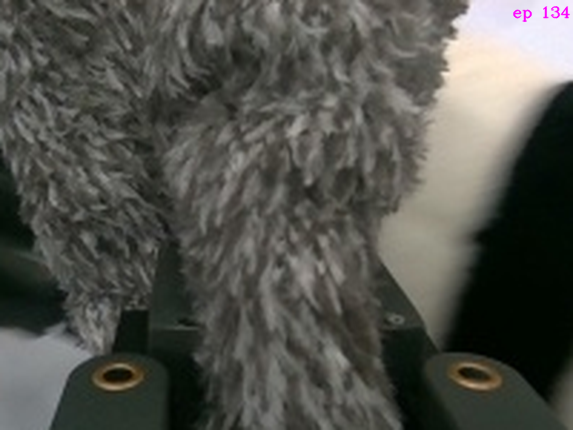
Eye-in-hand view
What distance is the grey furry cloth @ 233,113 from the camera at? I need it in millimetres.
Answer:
I'd estimate 77 millimeters.
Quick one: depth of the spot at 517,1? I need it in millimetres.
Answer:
Its depth is about 353 millimeters.
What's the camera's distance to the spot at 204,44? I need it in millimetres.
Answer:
75 millimeters.
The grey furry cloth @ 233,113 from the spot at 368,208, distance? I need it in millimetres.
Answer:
~20 millimeters
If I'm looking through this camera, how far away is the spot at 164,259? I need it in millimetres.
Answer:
The spot at 164,259 sits about 95 millimeters away.
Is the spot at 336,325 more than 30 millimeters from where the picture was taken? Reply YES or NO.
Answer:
YES
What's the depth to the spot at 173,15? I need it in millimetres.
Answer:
About 76 millimeters from the camera.
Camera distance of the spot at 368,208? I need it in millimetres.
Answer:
Somewhere near 77 millimeters.
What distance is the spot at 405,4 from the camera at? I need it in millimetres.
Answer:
I'd say 77 millimeters.
